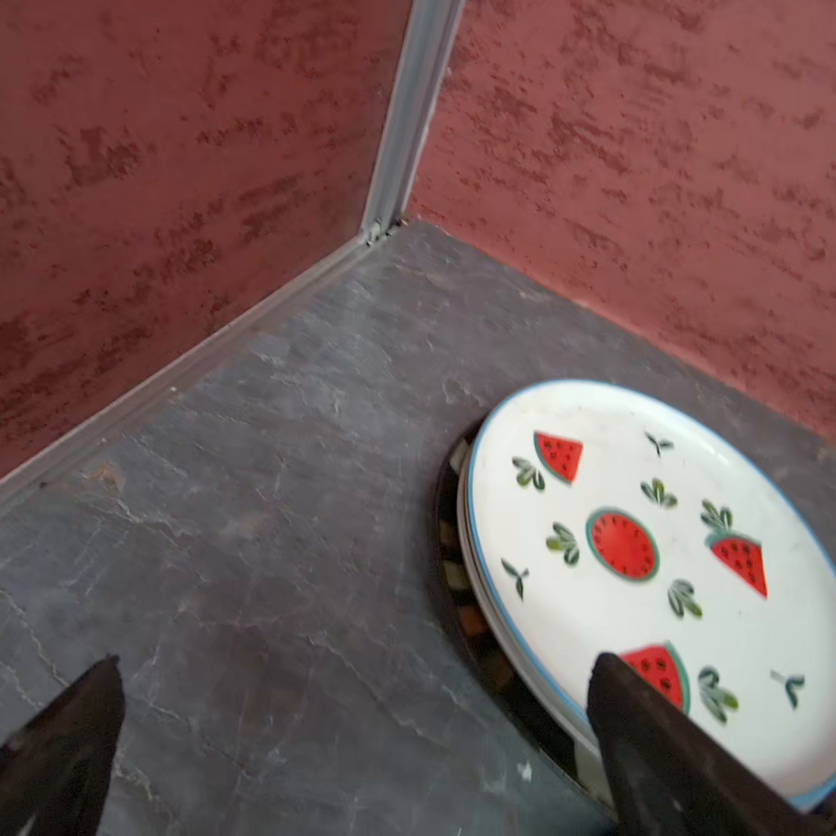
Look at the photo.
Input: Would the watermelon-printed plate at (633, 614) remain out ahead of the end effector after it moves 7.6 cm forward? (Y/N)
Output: Y
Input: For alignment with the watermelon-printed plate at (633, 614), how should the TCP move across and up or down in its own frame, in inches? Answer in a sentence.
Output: In the gripper's frame, pointing the fingers straight at the watermelon-printed plate at (633, 614) calls for a shift of 5.4 in right and 3.8 in down.
